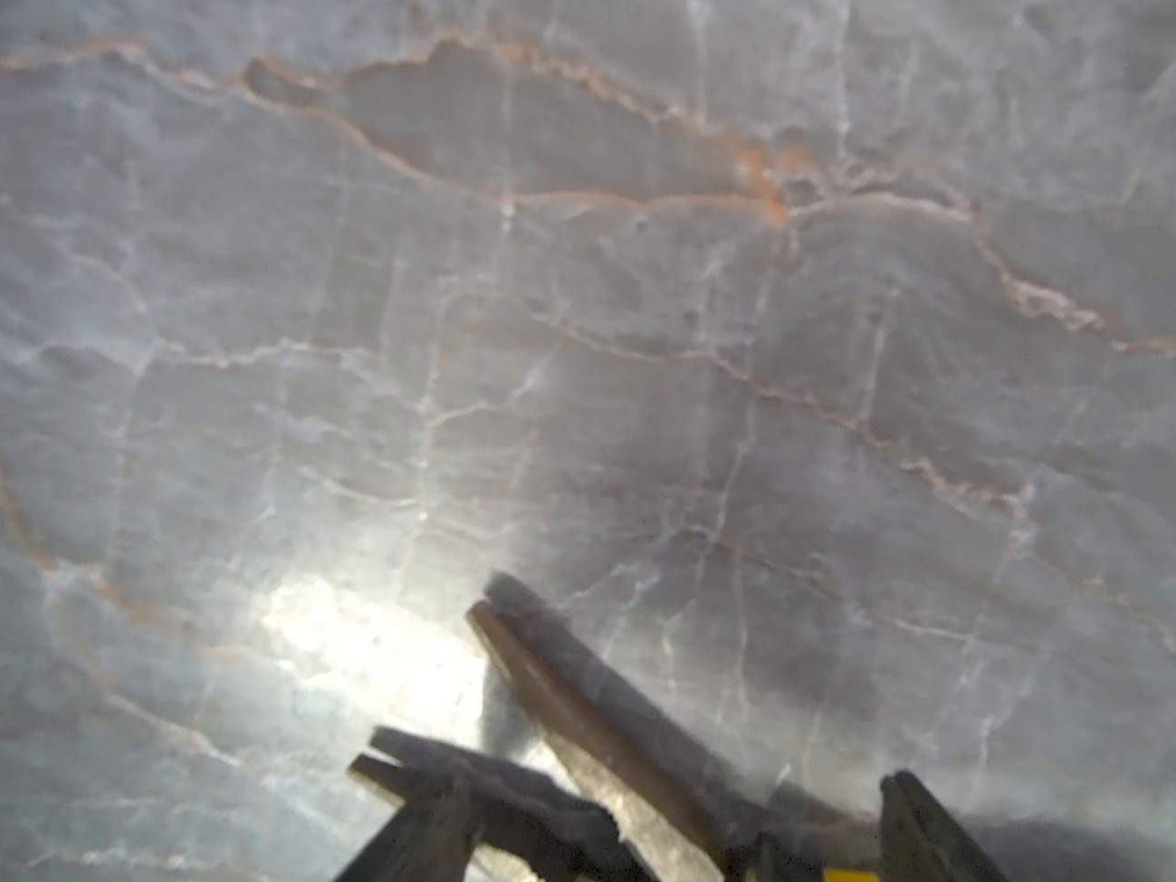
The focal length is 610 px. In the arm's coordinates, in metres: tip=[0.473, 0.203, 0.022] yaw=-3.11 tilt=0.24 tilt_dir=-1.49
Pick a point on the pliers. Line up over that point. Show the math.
Pliers: at (615, 858)
Spot straight below the gripper: (668, 781)
Error right in the image ≈ -0.010 m
Error up in the image ≈ -0.017 m
Image right, in the arm's axes = (cos(yaw), sin(yaw)) = (cos(-3.11), sin(-3.11)) = (-1.000, -0.032)
Image up, in the arm's axes = (-sin(yaw), cos(yaw)) = (0.032, -1.000)
Move = error right × image right + error up × image up = -0.010 × (-1.000, -0.032) + (-0.017) × (0.032, -1.000) = (0.009, 0.017) m
New position = tip + move = (0.473, 0.203) + (0.009, 0.017) = (0.482, 0.220) m
Distance to move = √(0.009² + 0.017²) = 0.019 m
Already lined up (within 0.02 m)? 0.019 < 0.02, so yes
